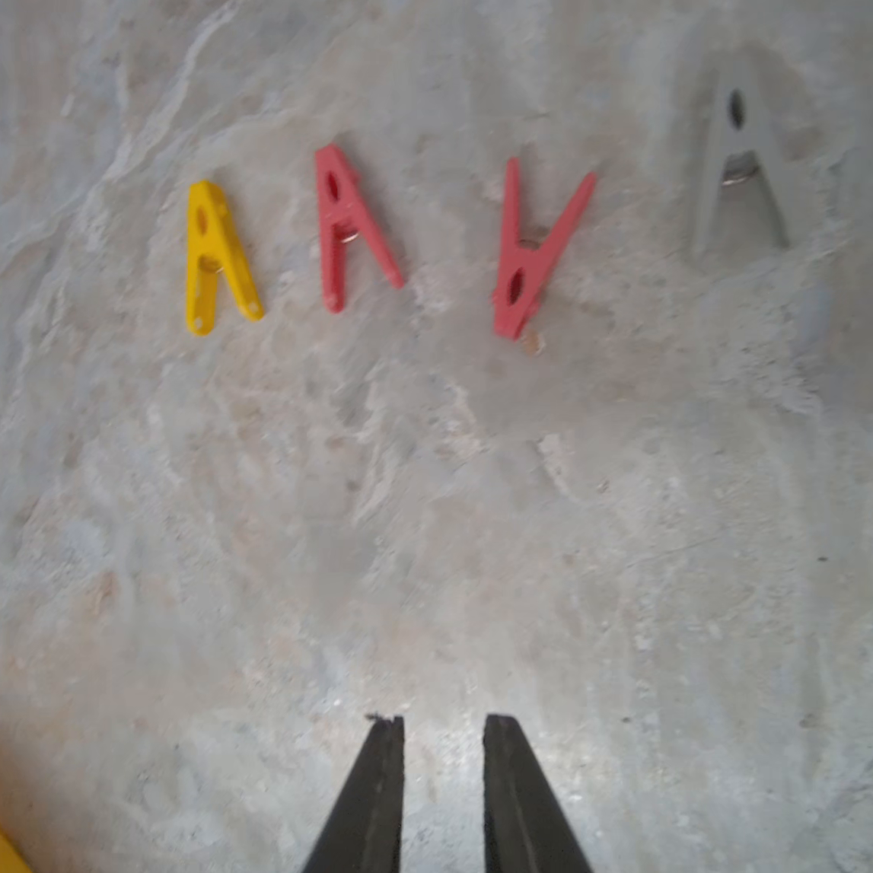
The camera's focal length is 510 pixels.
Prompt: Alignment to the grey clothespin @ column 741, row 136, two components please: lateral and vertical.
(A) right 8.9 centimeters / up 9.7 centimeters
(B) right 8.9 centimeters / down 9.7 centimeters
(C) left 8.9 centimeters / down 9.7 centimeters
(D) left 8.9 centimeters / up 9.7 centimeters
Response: A

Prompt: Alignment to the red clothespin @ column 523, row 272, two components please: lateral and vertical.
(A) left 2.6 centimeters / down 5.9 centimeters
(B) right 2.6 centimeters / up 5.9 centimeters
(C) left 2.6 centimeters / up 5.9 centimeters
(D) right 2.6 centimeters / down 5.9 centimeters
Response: B

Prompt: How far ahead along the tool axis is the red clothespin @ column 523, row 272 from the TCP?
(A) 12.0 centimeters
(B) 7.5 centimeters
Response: A

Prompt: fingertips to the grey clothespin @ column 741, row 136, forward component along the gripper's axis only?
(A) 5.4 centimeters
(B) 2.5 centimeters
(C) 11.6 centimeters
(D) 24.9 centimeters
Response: C

